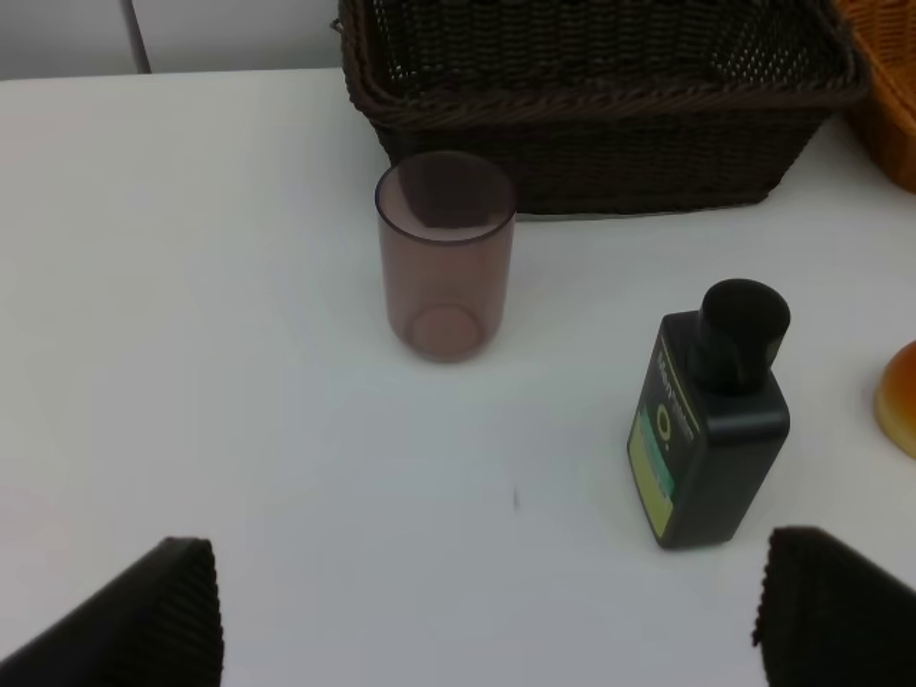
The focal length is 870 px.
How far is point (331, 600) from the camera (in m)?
0.39
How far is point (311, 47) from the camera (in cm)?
65.3
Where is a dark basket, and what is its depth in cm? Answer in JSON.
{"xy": [611, 106], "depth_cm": 46.2}
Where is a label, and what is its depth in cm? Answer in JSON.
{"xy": [666, 428], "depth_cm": 37.3}
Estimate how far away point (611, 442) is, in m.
0.44
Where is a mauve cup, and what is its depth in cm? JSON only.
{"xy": [447, 203], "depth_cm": 43.7}
